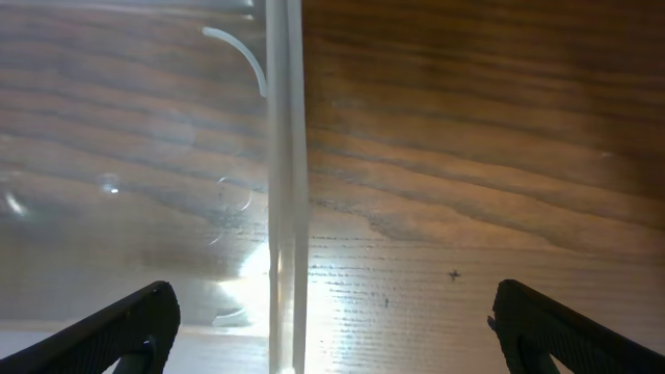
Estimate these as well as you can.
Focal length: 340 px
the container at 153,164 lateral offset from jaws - left: 9 cm
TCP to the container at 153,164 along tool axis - 8 cm
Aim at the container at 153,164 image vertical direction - up
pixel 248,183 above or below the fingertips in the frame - above
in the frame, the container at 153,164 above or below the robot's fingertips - above
